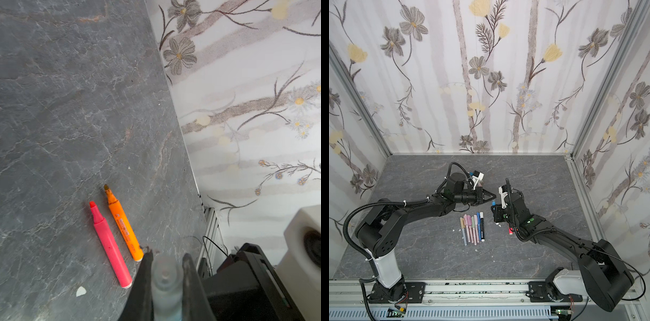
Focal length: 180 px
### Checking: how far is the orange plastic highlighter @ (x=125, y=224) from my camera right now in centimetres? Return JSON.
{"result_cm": 25.2}

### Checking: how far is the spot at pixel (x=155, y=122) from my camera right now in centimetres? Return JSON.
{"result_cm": 40.5}

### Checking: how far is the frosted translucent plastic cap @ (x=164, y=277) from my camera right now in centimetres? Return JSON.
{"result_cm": 7.8}

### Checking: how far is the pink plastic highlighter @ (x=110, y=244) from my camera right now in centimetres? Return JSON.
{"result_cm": 22.4}

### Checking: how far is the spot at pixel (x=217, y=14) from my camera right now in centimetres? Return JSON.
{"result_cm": 48.4}

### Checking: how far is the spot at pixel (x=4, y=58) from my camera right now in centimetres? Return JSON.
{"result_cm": 17.2}

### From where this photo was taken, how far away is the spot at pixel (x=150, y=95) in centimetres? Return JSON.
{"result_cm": 41.1}

